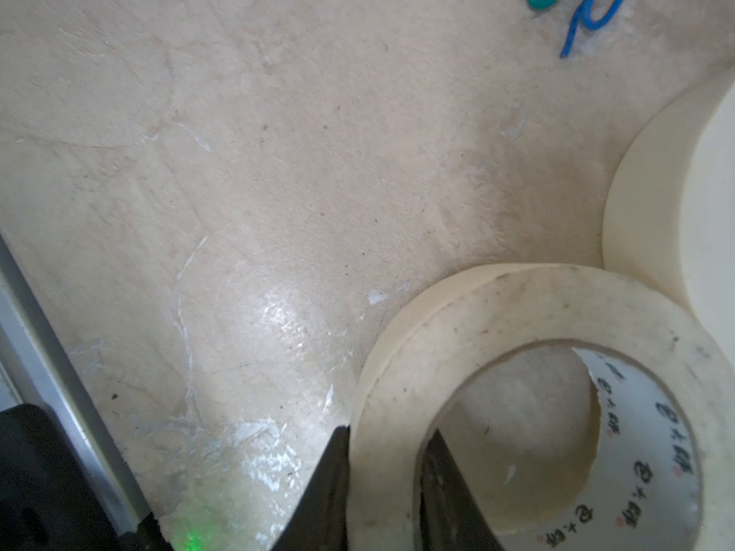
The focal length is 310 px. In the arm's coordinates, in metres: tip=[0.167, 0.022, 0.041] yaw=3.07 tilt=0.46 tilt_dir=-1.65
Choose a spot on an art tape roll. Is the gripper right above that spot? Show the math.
Art tape roll: at (672, 490)
Going straight down, the gripper lands at: (389, 445)
Error right in the picture: about 0.083 m
Error up in the picture: about -0.010 m
Picture right, in the arm's axes = (cos(yaw), sin(yaw)) = (cos(3.07), sin(3.07)) = (-0.997, 0.072)
Picture up, in the arm's axes = (-sin(yaw), cos(yaw)) = (-0.072, -0.997)
Move = error right * picture right + error up * picture up = 0.083 * (-0.997, 0.072) + (-0.010) * (-0.072, -0.997) = (-0.082, 0.016) m
Goal = tip + move = (0.167, 0.022) + (-0.082, 0.016) = (0.085, 0.038) m
Length of the move = sqrt((-0.082)^2 + 0.016^2) = 0.084 m
Lined up (within 0.02 m)? 0.084 >= 0.02, so no
